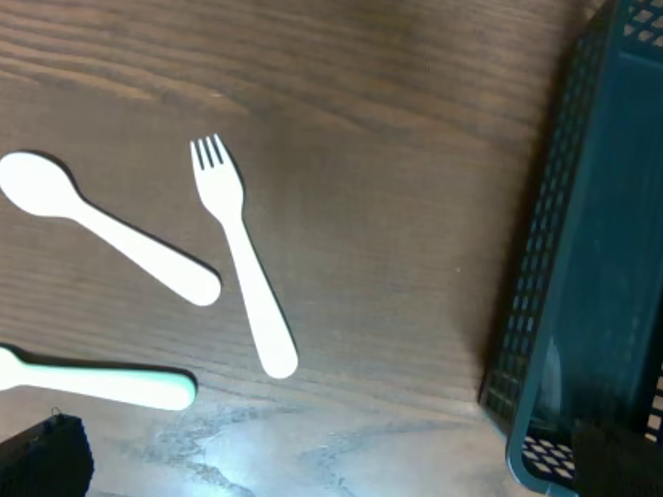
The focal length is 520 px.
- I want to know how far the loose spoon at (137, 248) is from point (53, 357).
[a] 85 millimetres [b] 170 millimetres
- a
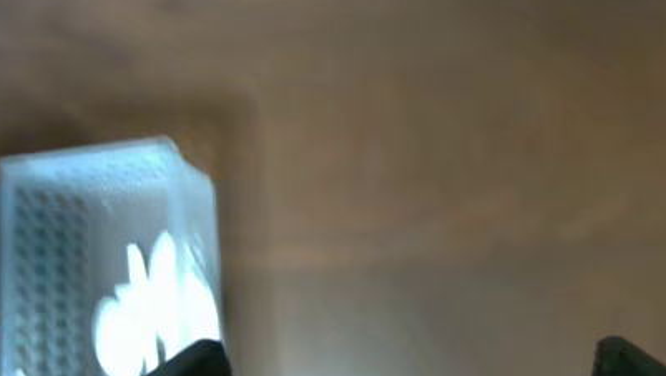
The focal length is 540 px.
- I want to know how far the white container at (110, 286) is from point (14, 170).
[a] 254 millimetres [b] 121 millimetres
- b
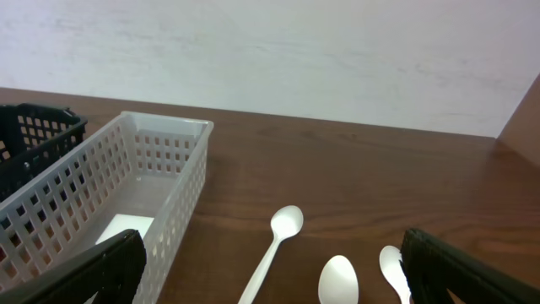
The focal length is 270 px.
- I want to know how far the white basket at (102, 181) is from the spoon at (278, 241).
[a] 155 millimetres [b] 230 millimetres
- b
